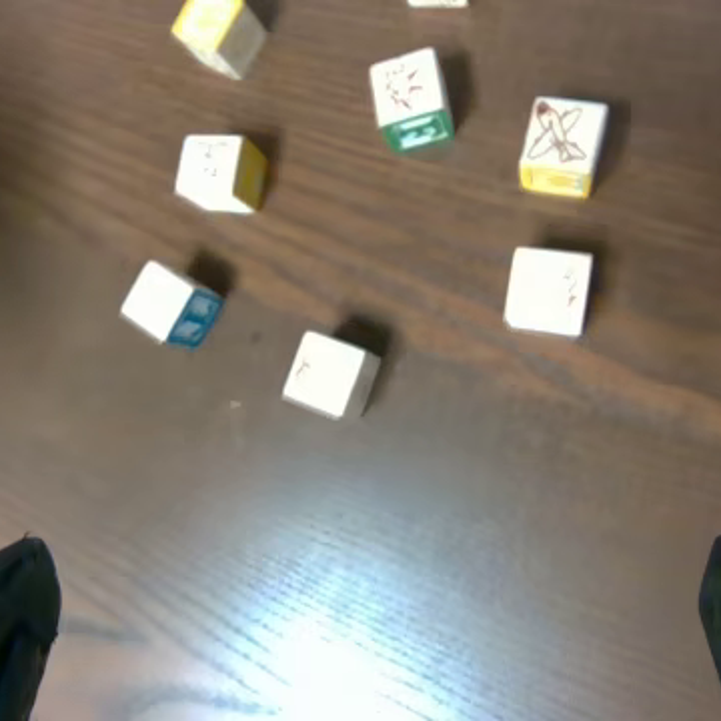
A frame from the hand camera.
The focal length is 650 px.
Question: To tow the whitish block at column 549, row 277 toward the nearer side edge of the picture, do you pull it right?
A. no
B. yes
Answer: B. yes

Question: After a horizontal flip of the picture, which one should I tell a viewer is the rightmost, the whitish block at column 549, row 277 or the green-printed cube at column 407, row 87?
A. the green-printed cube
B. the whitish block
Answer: A. the green-printed cube

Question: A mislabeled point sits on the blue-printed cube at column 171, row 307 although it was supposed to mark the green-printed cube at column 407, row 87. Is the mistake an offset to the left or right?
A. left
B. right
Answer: A. left

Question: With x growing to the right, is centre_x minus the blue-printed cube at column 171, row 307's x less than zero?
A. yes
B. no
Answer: B. no

